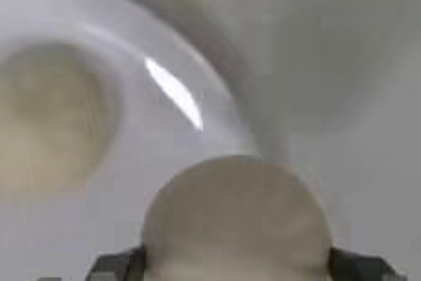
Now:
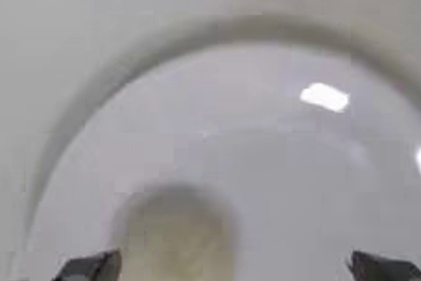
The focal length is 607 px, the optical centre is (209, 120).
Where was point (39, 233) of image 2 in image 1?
out of view
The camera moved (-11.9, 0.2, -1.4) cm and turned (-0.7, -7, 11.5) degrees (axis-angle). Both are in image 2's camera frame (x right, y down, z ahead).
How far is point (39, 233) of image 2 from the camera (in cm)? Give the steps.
In image 1: out of view, so can't triangulate
Depth ≈ 38.9 cm
